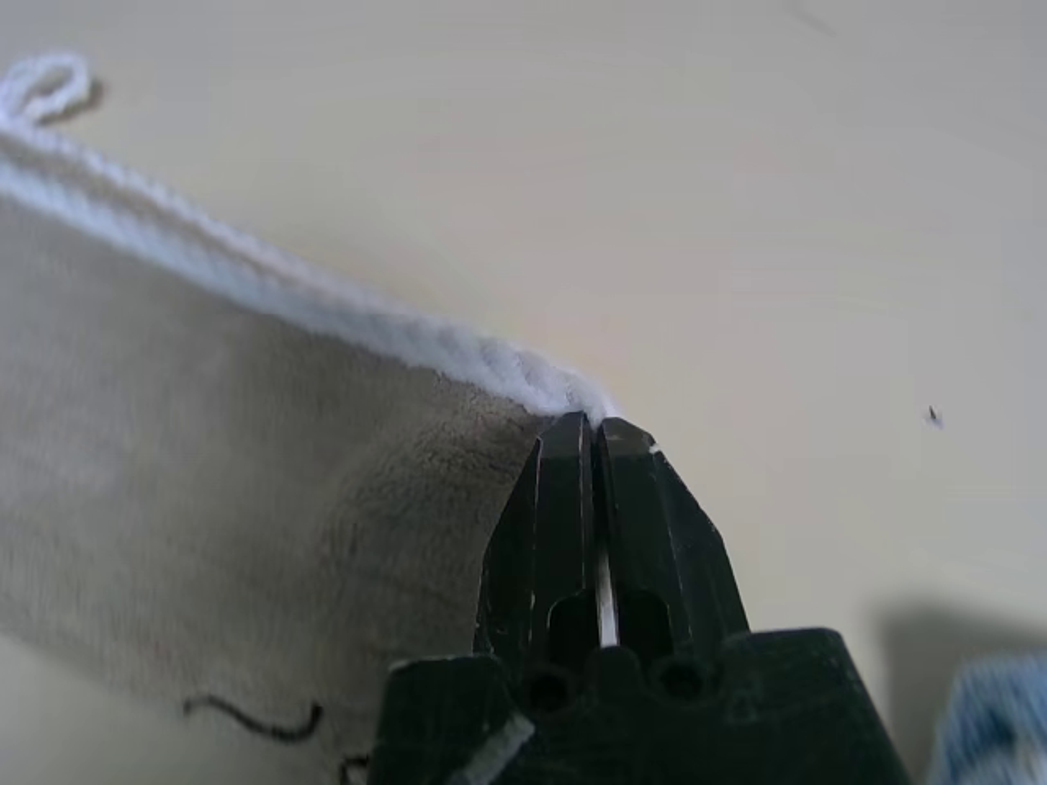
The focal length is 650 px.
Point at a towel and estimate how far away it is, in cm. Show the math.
Position in the image: (264, 458)
Endpoints: (52, 653), (300, 260)
Apparent size = sqrt((300 - 52)**2 + (653 - 260)**2) = 465 px
Real size ~ 10.0 cm
Distance = focal length * real size / apparent size = 650 * 10.0 / 465 = 14.0 cm
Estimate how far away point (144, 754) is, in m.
0.123
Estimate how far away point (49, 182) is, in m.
0.178
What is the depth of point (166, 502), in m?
0.137
